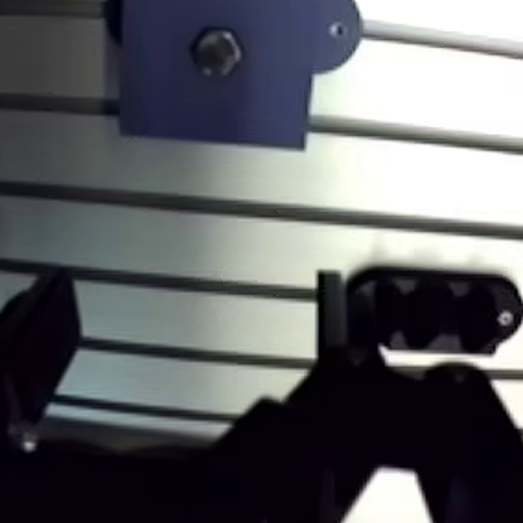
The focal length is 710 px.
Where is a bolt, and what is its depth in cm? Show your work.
Position in the image: (216, 48)
Endpoints: (206, 32), (228, 75)
Span in the image = √((228 - 206)² + (75 - 32)²) = 48 px
Real span ≈ 1.8 cm
Depth = focal length × real span / span in the image = 710 × 1.8 / 48 = 26.6 cm
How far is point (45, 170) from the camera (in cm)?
35.3
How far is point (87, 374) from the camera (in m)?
0.418
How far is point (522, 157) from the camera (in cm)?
35.6
